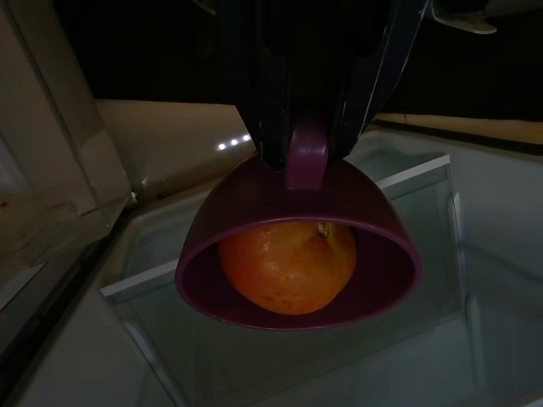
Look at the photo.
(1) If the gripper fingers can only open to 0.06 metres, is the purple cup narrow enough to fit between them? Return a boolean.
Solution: false
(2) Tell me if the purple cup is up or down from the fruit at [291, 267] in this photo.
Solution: up
